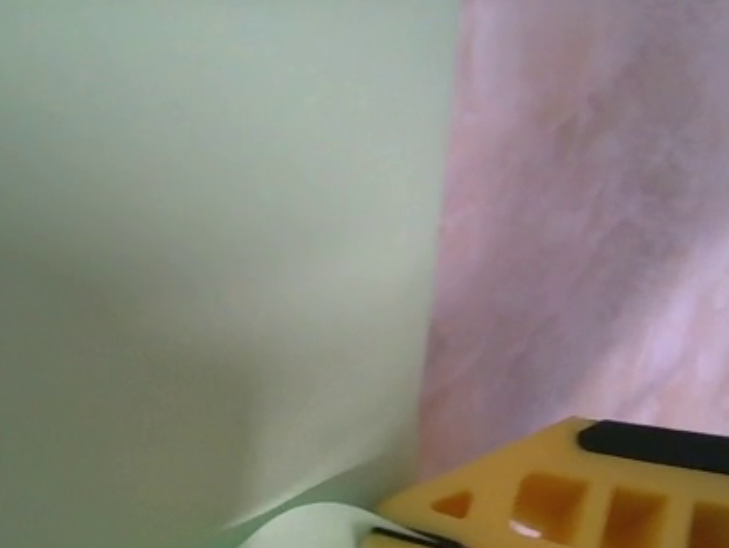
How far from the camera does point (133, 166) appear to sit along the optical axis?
78 millimetres

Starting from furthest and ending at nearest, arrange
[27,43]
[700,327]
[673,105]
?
1. [700,327]
2. [673,105]
3. [27,43]

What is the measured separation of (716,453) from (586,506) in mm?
20

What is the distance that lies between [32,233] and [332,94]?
0.140 ft

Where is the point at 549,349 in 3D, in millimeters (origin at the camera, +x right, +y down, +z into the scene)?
(40, 16, 159)

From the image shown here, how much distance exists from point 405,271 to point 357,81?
0.03 m

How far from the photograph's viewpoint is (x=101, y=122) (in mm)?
74

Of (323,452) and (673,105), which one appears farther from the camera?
(673,105)

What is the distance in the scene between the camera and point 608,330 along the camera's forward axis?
0.591 feet

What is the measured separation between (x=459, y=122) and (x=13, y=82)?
0.07 meters

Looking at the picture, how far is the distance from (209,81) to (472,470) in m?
0.07

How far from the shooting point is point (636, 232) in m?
0.18

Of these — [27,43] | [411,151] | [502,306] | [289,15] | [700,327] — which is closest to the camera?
[27,43]

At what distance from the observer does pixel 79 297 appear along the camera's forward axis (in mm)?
76

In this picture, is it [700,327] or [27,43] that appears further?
[700,327]

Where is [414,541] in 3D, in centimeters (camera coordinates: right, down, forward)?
(0.8, 4.2, 11.2)

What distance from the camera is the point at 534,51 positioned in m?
0.13

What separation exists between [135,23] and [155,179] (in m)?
0.02

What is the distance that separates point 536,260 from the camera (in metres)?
0.14

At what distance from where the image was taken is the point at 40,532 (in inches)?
3.08

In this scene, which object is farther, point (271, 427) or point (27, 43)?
point (271, 427)

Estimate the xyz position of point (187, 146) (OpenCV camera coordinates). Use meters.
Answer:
(-0.020, -0.014, 0.082)

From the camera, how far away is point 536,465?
0.11 m
